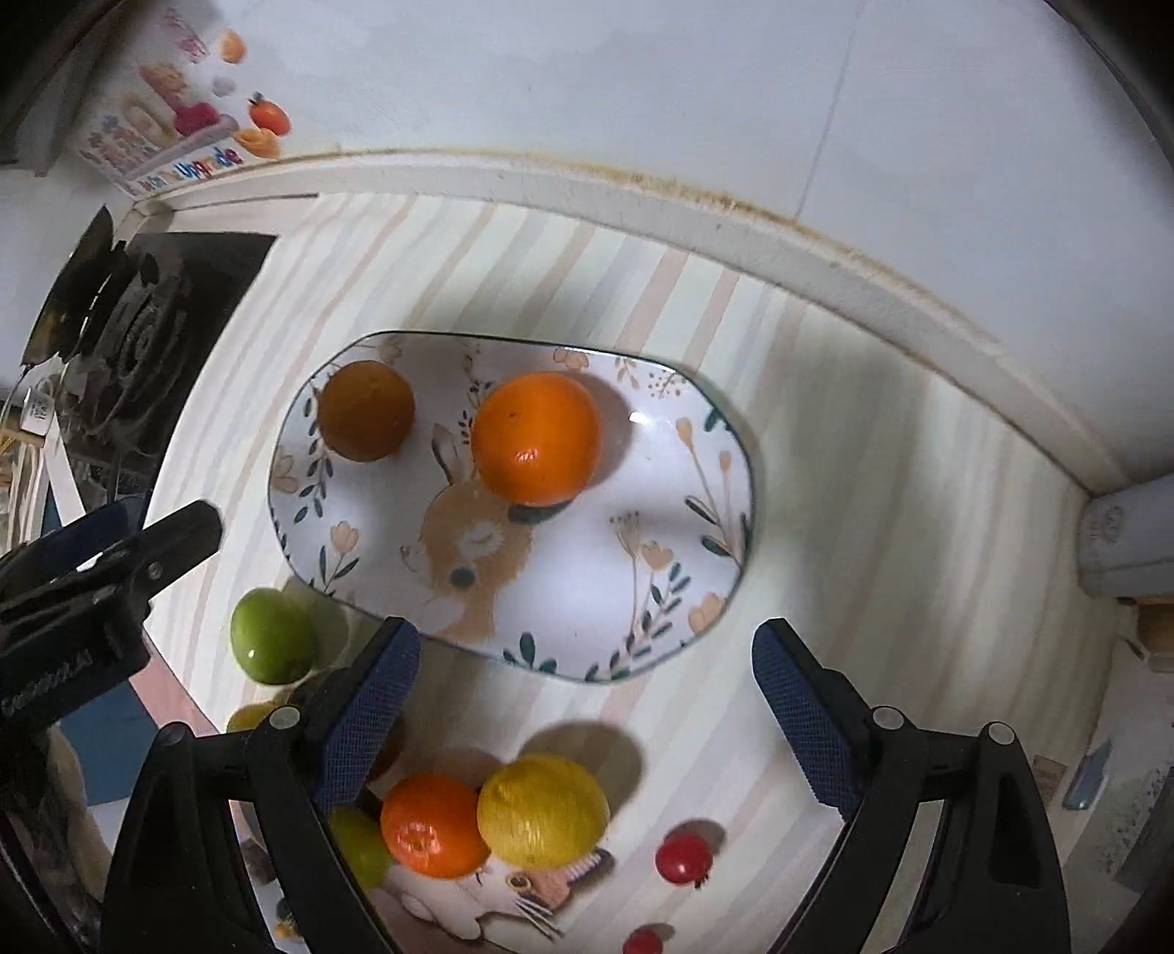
Input: If you average the pixel positions of the green apple @ (275, 647) and the bright orange @ (536, 428), is the result to the left or right of the bright orange @ (536, 428)? Format: JSON
Output: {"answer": "left"}
Input: If a text caption were centered exactly between the green apple @ (275, 647) and the bright orange @ (536, 428), on which side of the caption would the green apple @ (275, 647) be: right or left? Format: JSON
Output: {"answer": "left"}
Input: With a single light equally far from each, which of the green apple @ (275, 647) or the floral plate @ (596, 588) would shade a bigger patch of the surface behind it? Format: JSON
Output: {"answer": "the floral plate"}
Input: Along a one-metre shelf, which could you line up fewer of, end to end: the floral plate @ (596, 588) or the green apple @ (275, 647)? Format: JSON
Output: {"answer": "the floral plate"}
